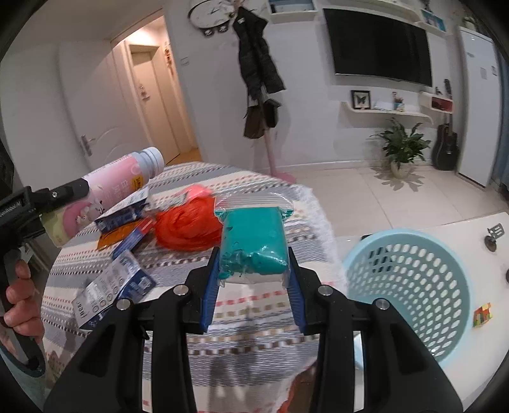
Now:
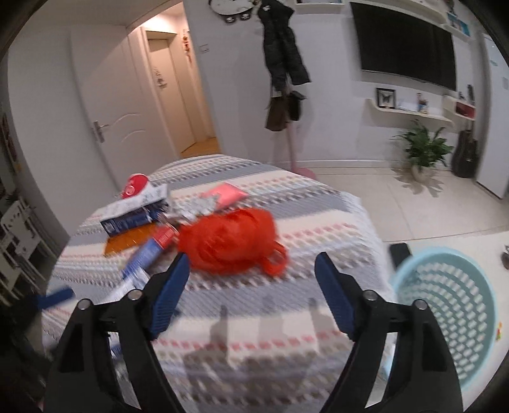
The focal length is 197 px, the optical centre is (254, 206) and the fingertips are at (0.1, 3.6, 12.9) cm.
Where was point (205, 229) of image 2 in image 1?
[171, 213]
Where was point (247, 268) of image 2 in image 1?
[209, 247]
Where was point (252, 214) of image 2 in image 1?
[205, 199]
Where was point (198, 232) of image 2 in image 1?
[167, 216]
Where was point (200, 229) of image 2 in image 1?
[168, 214]
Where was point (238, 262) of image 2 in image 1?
[198, 240]
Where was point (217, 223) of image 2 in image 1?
[179, 208]
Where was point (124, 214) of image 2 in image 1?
[114, 213]
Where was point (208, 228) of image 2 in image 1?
[173, 212]
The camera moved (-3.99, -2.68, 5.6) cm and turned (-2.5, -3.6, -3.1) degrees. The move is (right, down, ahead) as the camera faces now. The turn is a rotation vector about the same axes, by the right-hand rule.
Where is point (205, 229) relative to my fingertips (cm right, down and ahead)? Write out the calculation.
Same point in image 1: (171, 213)
Lens distortion: small
Without the rotation = (171, 213) rotated by (2.5, 3.6, 3.1) degrees = (185, 200)
Disparity in y = 200 − 229 = -29 px
Pixels from centre = 200 − 206 = -6 px
Depth = (focal length × move down − pixels from centre × move ahead) ÷ disparity = (197 × (-2.68) − (-6) × 5.6) ÷ (-29) = (-527.96 − (-33.6)) ÷ (-29) = -494.36 ÷ (-29) = 17.0 cm
Right of the camera ≈ -4.4 cm
Down from the camera ≈ 2.1 cm
From the fingertips = (right, down, depth) − fingertips = (-4.4, 2.1, 17.0) − (0.1, 3.6, 12.9) = (-4.5, -1.5, 4.1) cm
Is that point where the fingertips would close? no
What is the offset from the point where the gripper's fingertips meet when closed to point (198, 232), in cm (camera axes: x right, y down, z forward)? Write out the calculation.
Same point in image 1: (167, 216)
Lens distortion: small
Without the rotation = (167, 216) rotated by (2.5, 3.6, 3.1) degrees = (181, 203)
Disparity in y = 203 − 232 = -29 px
Pixels from centre = 203 − 206 = -3 px
Depth = (focal length × move down − pixels from centre × move ahead) ÷ disparity = (197 × (-2.68) − (-3) × 5.6) ÷ (-29) = (-527.96 − (-16.8)) ÷ (-29) = -511.16 ÷ (-29) = 17.6 cm
Right of the camera = (x − centre x) × depth ÷ focal length = (198 − 254) × 17.6 ÷ 197 = -5.0 cm
Down from the camera = (y − centre y) × depth ÷ focal length = (232 − 206) × 17.6 ÷ 197 = 2.3 cm
From the fingertips = (right, down, depth) − fingertips = (-5.0, 2.3, 17.6) − (0.1, 3.6, 12.9) = (-5.1, -1.3, 4.7) cm
Is that point where the fingertips would close? no
